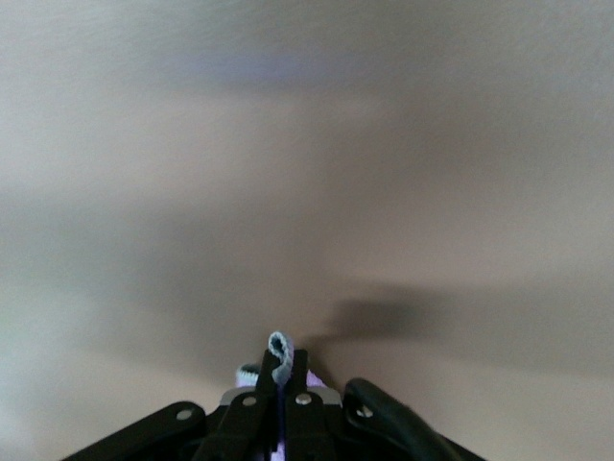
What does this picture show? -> It shows a black gripper with a small piece of bluish and purple fabric-like material at its tips, in front of a smooth, pale, shadowed surface.
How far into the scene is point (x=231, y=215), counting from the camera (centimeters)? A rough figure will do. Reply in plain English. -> It's 16 centimetres away.
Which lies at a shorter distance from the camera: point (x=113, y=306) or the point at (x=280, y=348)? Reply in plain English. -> The point at (x=280, y=348) is nearer the lens.
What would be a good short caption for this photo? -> Black gripper over a pale surface
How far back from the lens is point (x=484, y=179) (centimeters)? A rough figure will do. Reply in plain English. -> The depth is 12 centimetres.
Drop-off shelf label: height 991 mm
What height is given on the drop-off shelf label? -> The label gives a height of 991 mm.
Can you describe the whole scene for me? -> A black mechanical gripper with visible screws pokes in from the bottom edge, with a bit of blue-grey and purple soft-looking material at its jaws. Behind it is a plain, pale grey-beige surface with blurry shadows and soft patches of light.
